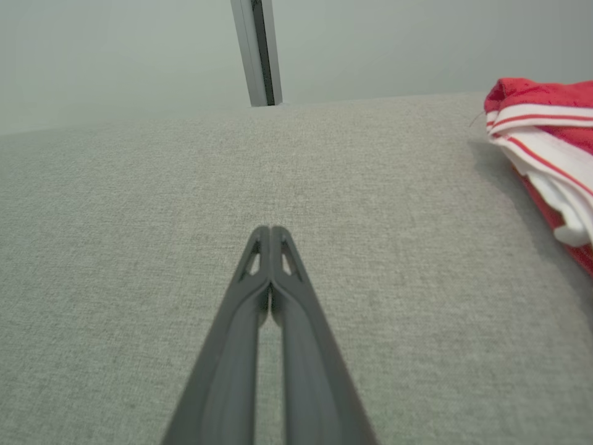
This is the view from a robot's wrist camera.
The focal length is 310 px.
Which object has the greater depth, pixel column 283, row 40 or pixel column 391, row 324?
Pixel column 283, row 40 is more distant.
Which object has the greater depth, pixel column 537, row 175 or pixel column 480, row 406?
Pixel column 537, row 175 is more distant.
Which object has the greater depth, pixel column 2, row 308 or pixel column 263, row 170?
Pixel column 263, row 170 is more distant.
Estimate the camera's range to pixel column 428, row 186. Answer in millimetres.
The depth is 210 millimeters.
